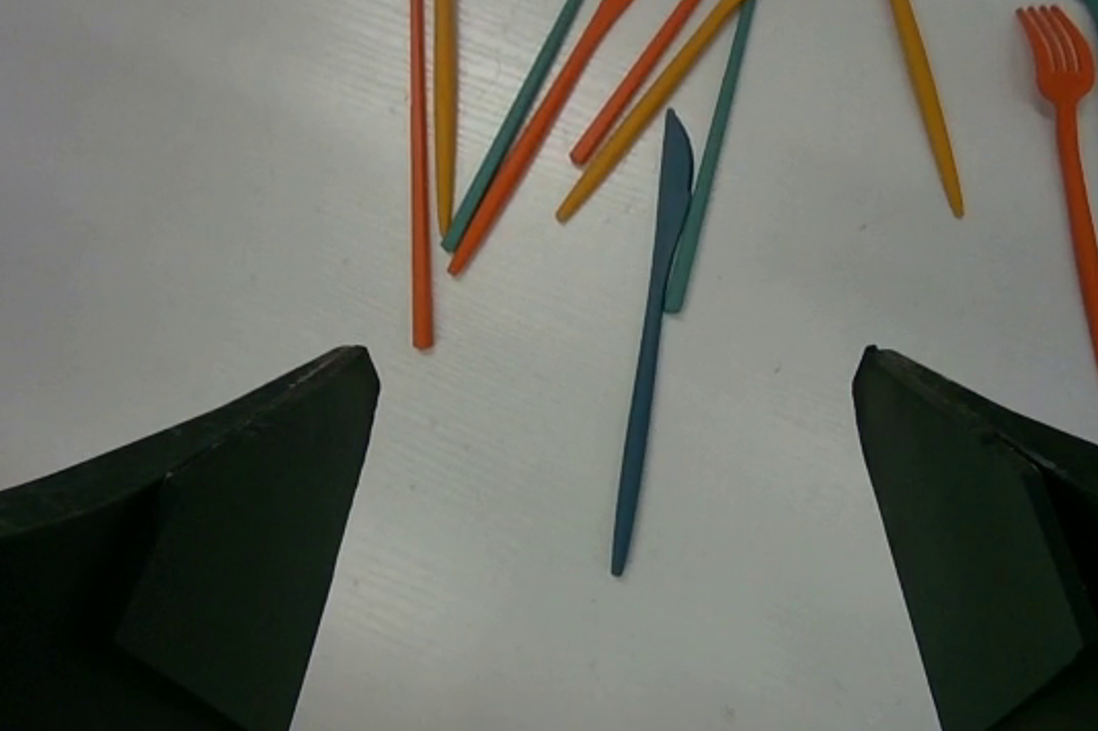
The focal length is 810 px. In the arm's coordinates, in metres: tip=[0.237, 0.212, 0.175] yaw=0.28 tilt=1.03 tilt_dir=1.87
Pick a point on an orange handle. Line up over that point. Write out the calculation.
Orange handle: pixel (1070, 148)
Going straight down, the gripper lands at: (633, 384)
Offset right in the image ≈ 0.178 m
Offset up in the image ≈ 0.092 m
Image right, in the arm's axes = (cos(yaw), sin(yaw)) = (cos(0.28), sin(0.28)) = (0.961, 0.276)
Image up, in the arm's axes = (-sin(yaw), cos(yaw)) = (-0.276, 0.961)
Move = offset right × image right + offset up × image up = 0.178 × (0.961, 0.276) + 0.092 × (-0.276, 0.961) = (0.146, 0.138) m
Target = tip + move = (0.237, 0.212) + (0.146, 0.138) = (0.383, 0.350) m
Distance to move = √(0.146² + 0.138²) = 0.201 m
Already lined up (within 0.02 m)? 0.201 ≥ 0.02, so no
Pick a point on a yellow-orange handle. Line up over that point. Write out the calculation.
Yellow-orange handle: pixel (910, 35)
Going straight down, the gripper lands at: (633, 384)
Offset right in the image ≈ 0.117 m
Offset up in the image ≈ 0.143 m
Image right, in the arm's axes = (cos(yaw), sin(yaw)) = (cos(0.28), sin(0.28)) = (0.961, 0.276)
Image up, in the arm's axes = (-sin(yaw), cos(yaw)) = (-0.276, 0.961)
Move = offset right × image right + offset up × image up = 0.117 × (0.961, 0.276) + 0.143 × (-0.276, 0.961) = (0.073, 0.170) m
Target = tip + move = (0.237, 0.212) + (0.073, 0.170) = (0.310, 0.382) m
Distance to move = √(0.073² + 0.170²) = 0.185 m
Already lined up (within 0.02 m)? 0.185 ≥ 0.02, so no
